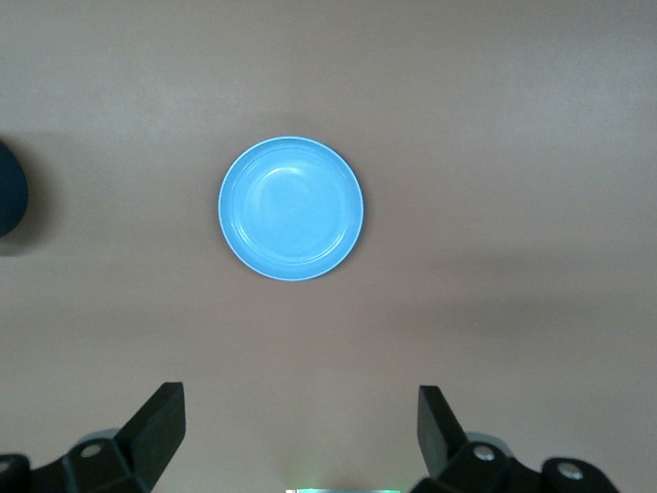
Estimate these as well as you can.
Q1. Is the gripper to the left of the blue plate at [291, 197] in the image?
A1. No.

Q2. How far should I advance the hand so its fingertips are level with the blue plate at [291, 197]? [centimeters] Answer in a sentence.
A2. In the pointing direction, the distance still to close between the jaws and the blue plate at [291, 197] is 40.7 cm.

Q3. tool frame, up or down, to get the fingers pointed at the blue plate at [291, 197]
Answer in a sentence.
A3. In the gripper frame, the vertical direction toward the blue plate at [291, 197] is up.

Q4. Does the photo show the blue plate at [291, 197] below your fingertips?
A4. No.

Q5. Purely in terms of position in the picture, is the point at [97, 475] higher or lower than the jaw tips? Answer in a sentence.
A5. The point at [97, 475] is lower in the picture.

